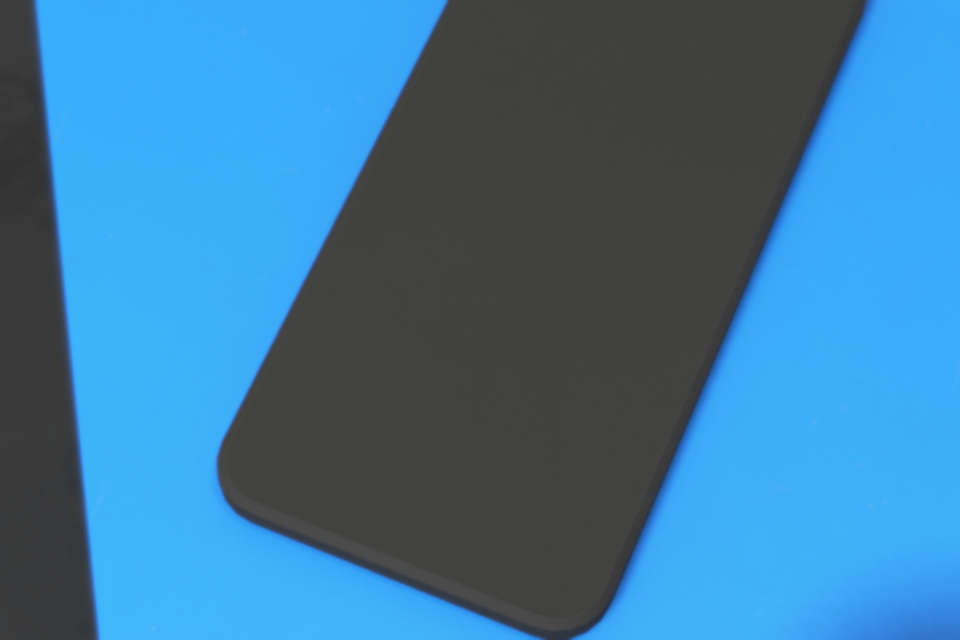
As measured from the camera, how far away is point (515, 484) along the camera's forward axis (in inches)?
18.33

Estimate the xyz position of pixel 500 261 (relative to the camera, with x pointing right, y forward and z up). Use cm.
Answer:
(0.4, 48.5, 1.1)

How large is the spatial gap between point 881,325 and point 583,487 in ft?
0.220

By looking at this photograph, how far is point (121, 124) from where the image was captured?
50.7cm

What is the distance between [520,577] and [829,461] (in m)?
0.062

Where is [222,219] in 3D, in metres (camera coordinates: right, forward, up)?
(-0.048, 0.498, 0.019)

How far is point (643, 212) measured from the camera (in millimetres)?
490

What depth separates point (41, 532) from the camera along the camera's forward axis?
953 mm

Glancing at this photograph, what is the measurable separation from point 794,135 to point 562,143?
0.044 meters

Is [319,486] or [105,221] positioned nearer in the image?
[319,486]

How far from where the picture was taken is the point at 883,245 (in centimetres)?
49.7

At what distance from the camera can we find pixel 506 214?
19.28 inches

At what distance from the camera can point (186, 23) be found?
0.518 meters

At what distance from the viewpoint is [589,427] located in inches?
18.53

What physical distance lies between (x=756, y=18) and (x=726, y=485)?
0.095 metres

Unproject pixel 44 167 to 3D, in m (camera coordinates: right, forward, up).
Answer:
(-0.168, 1.020, 0.059)

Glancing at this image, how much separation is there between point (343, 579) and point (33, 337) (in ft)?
1.778

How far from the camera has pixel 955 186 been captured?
0.502 meters

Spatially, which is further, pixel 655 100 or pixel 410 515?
pixel 655 100

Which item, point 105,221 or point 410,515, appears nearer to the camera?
point 410,515

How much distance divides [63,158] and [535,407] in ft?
0.346
